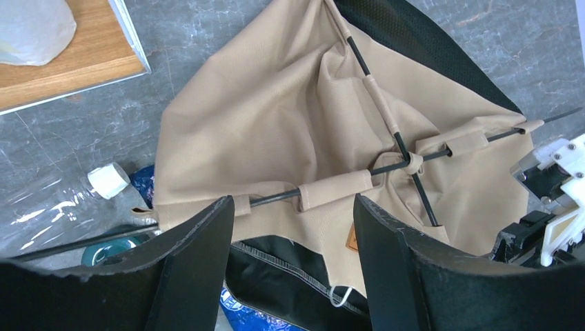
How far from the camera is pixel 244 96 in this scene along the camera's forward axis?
0.990 feet

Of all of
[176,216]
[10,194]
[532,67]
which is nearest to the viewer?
[176,216]

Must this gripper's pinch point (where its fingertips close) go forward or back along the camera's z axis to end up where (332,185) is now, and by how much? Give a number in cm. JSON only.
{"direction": "forward", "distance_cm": 13.1}

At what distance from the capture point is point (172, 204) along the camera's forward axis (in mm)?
251

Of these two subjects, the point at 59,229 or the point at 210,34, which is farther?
the point at 210,34

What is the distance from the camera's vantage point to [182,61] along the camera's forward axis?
36.7 cm

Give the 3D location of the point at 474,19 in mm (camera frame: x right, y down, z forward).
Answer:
(299, -248, 498)

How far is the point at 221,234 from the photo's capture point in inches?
4.88

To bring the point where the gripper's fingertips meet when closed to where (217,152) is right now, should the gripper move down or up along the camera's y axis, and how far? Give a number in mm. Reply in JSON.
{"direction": "up", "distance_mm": 32}

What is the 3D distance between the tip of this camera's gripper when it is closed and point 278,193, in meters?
0.131

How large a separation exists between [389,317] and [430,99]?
13.40 inches

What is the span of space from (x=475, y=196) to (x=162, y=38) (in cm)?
44.7

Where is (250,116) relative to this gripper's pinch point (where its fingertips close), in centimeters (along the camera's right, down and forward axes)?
(-4.4, -6.7, 14.3)

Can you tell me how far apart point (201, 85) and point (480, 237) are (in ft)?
1.278

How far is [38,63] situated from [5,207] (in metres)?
0.155

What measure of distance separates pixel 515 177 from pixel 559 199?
0.027 meters

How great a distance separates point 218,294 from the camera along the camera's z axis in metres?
0.118

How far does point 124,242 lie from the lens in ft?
1.007

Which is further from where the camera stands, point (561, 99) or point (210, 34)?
point (561, 99)

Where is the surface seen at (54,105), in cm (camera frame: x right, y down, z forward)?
(-27.0, -6.8, 32.7)

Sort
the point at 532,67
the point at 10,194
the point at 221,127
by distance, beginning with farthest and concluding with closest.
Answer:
the point at 532,67
the point at 10,194
the point at 221,127

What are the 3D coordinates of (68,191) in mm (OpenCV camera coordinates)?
(-252, 28, 326)

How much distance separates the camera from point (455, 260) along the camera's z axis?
0.237ft

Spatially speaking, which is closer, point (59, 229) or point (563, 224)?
point (563, 224)

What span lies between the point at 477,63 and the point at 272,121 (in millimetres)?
394

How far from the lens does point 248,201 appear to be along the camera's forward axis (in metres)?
0.269

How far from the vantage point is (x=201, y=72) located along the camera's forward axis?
302mm
